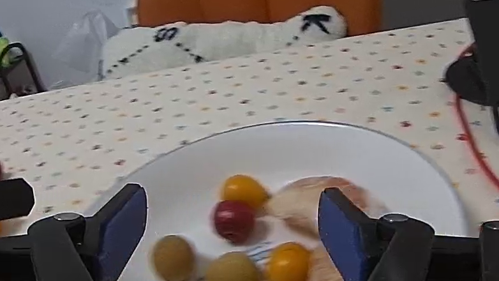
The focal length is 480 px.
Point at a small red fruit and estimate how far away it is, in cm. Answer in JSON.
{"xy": [232, 217], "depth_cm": 25.8}
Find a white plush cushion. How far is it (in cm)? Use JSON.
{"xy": [136, 50], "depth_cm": 83.9}
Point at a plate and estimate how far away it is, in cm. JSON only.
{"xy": [278, 154], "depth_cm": 29.8}
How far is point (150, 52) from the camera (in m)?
0.82
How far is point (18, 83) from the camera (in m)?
1.89
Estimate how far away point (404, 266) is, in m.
0.07
